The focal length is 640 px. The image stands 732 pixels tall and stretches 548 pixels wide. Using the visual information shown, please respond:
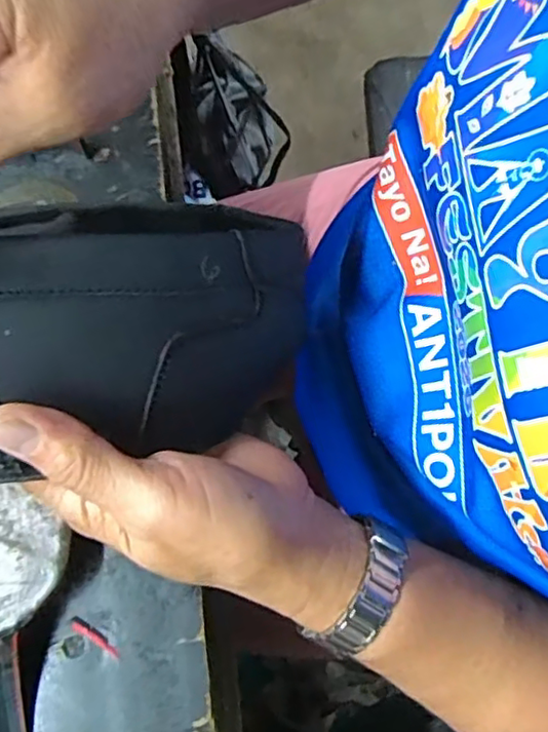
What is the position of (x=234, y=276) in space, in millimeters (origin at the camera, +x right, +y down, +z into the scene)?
(-14, -33, 244)

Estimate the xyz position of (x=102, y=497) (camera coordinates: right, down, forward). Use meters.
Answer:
(-0.055, 0.043, 0.210)

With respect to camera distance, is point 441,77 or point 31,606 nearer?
point 441,77

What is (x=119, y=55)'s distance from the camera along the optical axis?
0.197 metres

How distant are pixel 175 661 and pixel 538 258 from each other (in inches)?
10.10

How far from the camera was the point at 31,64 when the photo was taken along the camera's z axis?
0.594ft

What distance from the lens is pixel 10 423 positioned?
0.201m

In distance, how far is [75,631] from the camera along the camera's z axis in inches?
12.85

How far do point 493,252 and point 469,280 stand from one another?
17mm

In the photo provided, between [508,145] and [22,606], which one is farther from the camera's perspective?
[22,606]

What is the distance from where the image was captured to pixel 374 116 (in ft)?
2.130

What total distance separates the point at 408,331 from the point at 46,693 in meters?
0.254

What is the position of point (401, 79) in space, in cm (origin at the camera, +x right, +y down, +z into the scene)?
(12.9, -28.5, 64.6)

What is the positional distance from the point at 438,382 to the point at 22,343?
171mm

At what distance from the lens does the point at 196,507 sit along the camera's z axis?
20.9cm

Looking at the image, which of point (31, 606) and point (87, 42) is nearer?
point (87, 42)

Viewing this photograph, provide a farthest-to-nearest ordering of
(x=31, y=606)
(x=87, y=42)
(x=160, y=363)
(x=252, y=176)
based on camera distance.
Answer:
1. (x=252, y=176)
2. (x=31, y=606)
3. (x=160, y=363)
4. (x=87, y=42)

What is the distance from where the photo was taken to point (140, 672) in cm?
32.1

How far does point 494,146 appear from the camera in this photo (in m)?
0.221

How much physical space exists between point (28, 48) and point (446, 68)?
0.149 meters

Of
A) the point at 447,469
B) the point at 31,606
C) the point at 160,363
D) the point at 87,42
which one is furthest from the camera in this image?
the point at 31,606

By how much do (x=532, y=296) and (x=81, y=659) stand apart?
0.276 metres

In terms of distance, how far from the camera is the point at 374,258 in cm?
31.3
